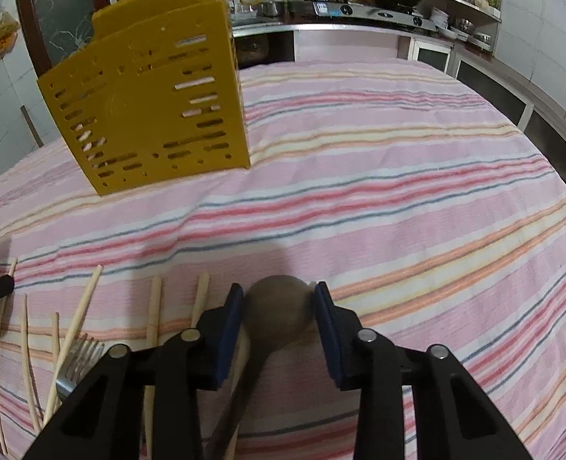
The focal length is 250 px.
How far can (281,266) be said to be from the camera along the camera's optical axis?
136 millimetres

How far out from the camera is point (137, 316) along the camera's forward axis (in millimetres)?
120

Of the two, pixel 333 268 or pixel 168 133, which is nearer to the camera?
pixel 333 268

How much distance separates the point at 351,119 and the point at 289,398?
0.232m

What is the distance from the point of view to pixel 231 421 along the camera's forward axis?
86 mm

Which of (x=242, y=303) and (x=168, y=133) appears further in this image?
(x=168, y=133)

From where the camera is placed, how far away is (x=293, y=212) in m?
0.157

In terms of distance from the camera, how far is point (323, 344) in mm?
89

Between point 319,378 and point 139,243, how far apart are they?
0.138 meters

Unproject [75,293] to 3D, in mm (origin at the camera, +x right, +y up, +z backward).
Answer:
(-148, -47, -127)

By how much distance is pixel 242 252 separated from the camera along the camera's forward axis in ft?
0.465

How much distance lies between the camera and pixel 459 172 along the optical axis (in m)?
0.172

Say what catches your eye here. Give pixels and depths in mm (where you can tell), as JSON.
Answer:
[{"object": "metal fork", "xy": [78, 358]}, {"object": "pink striped tablecloth", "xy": [397, 201], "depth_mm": 158}, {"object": "dark wooden spoon", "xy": [278, 309], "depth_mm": 107}]

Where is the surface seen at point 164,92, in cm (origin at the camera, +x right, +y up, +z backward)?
(-7.8, 9.0, -13.1)

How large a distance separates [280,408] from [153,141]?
0.187m

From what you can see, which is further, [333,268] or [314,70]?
[314,70]

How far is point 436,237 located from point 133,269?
7.76 inches

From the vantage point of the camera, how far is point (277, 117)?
225 mm
